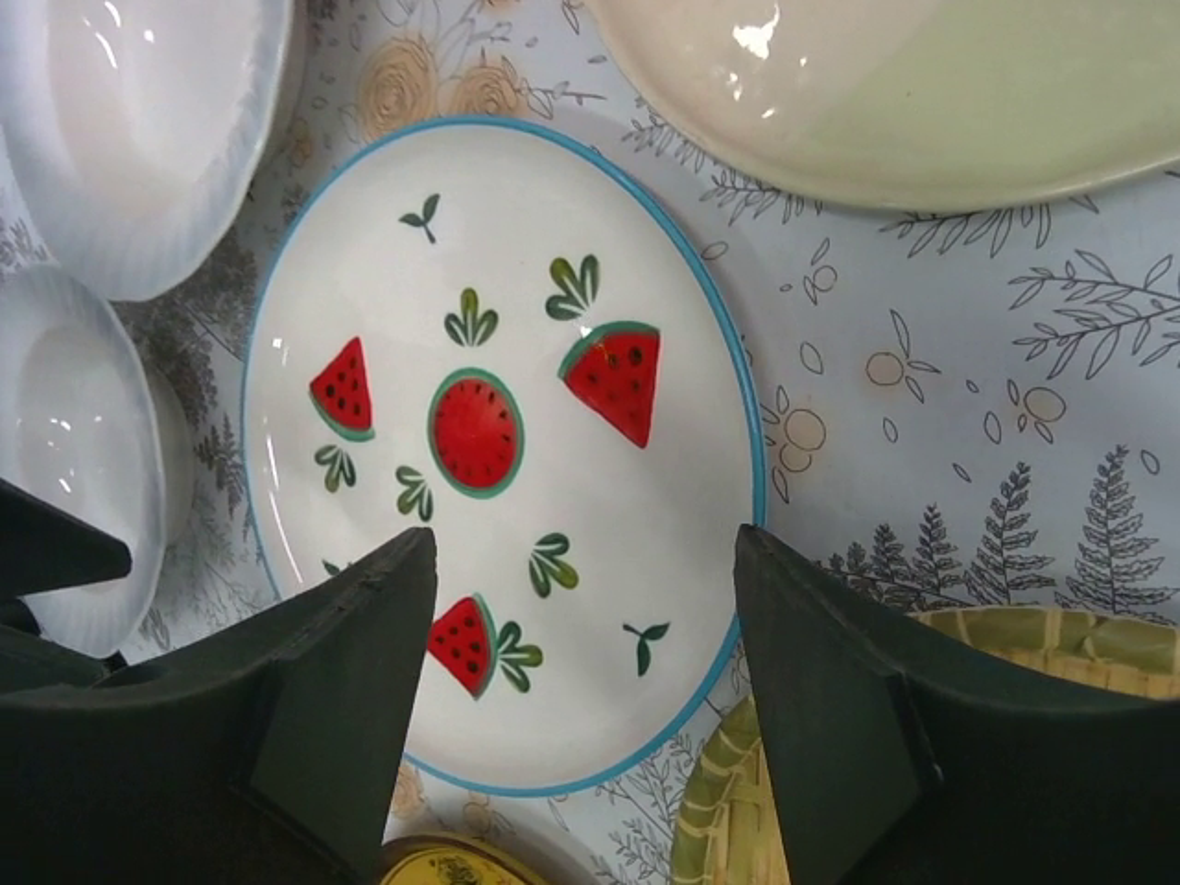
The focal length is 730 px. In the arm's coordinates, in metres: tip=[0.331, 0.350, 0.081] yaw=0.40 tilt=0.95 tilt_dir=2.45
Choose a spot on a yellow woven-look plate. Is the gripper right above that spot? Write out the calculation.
Yellow woven-look plate: at (727, 843)
Spot straight below the gripper: (693, 511)
Error right in the picture ≈ 0.015 m
Error up in the picture ≈ -0.083 m
Picture right, in the arm's axes = (cos(yaw), sin(yaw)) = (cos(0.40), sin(0.40)) = (0.921, 0.389)
Picture up, in the arm's axes = (-sin(yaw), cos(yaw)) = (-0.389, 0.921)
Move = error right × picture right + error up × picture up = 0.015 × (0.921, 0.389) + (-0.083) × (-0.389, 0.921) = (0.046, -0.071) m
New position = tip + move = (0.331, 0.350) + (0.046, -0.071) = (0.377, 0.279) m
Length of the move = √(0.046² + (-0.071)²) = 0.085 m
Lined up (within 0.02 m)? 0.085 ≥ 0.02, so no
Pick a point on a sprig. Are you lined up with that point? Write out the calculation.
Sprig: at (469, 327)
Spot straight below the gripper: (693, 511)
Error right in the picture ≈ -0.075 m
Error up in the picture ≈ 0.053 m
Picture right, in the arm's axes = (cos(yaw), sin(yaw)) = (cos(0.40), sin(0.40)) = (0.921, 0.389)
Picture up, in the arm's axes = (-sin(yaw), cos(yaw)) = (-0.389, 0.921)
Move = error right × picture right + error up × picture up = -0.075 × (0.921, 0.389) + 0.053 × (-0.389, 0.921) = (-0.090, 0.020) m
New position = tip + move = (0.331, 0.350) + (-0.090, 0.020) = (0.241, 0.370) m
Length of the move = √((-0.090)² + 0.020²) = 0.092 m
Lined up (within 0.02 m)? 0.092 ≥ 0.02, so no
